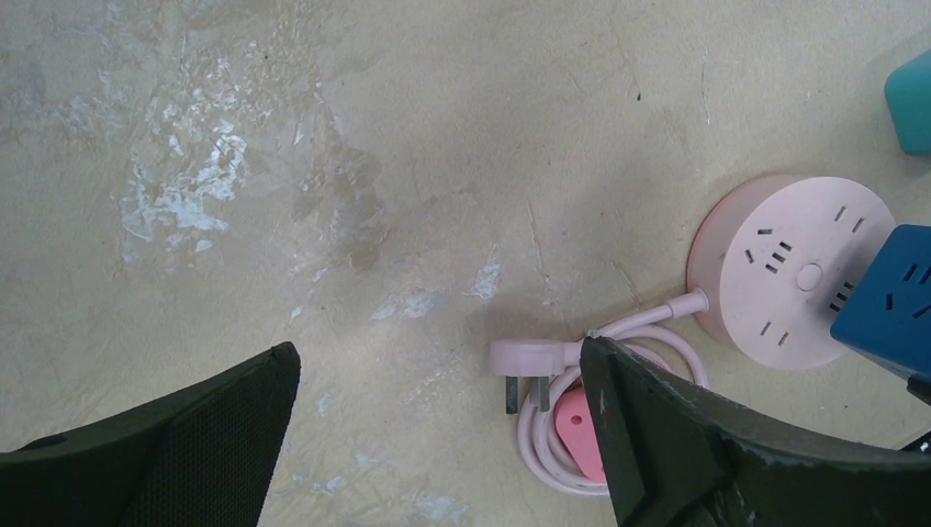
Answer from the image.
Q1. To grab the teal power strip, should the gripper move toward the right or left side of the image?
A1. right

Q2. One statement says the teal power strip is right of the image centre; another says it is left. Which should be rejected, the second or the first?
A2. the second

